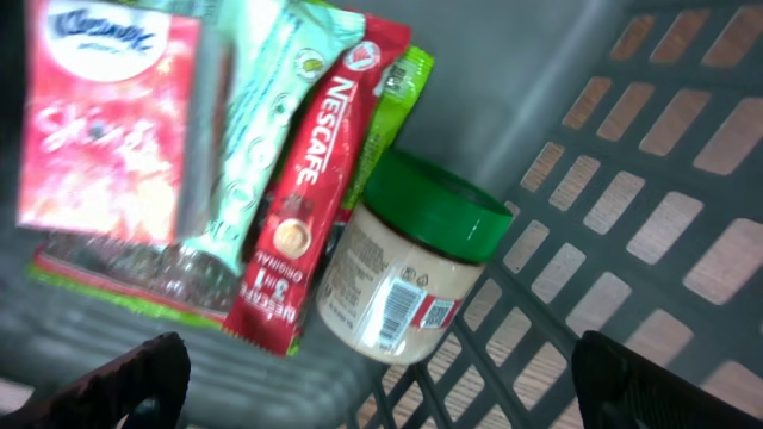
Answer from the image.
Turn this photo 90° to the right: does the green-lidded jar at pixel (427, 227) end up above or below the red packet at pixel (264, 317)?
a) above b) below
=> b
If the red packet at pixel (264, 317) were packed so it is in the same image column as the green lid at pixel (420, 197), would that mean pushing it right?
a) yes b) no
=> a
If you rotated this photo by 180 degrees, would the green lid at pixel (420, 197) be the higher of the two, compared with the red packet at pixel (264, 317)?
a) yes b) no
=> b
